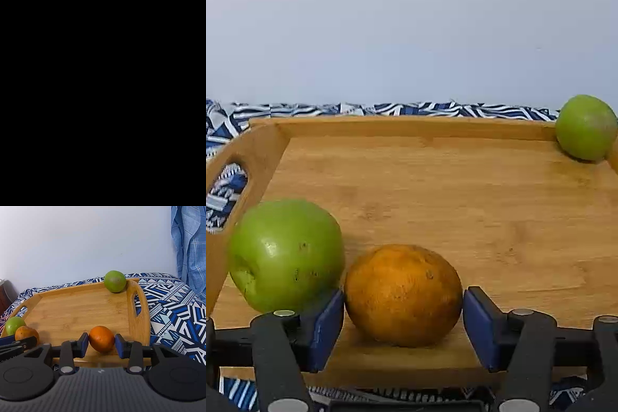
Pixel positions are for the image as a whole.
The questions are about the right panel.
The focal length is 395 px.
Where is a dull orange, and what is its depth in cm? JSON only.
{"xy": [402, 293], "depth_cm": 14.9}
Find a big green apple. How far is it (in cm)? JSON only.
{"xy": [285, 254], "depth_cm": 16.0}
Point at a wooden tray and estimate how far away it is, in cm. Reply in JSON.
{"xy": [492, 210], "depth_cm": 26.9}
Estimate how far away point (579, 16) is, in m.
0.465
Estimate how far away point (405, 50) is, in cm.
49.1
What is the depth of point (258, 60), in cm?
48.2
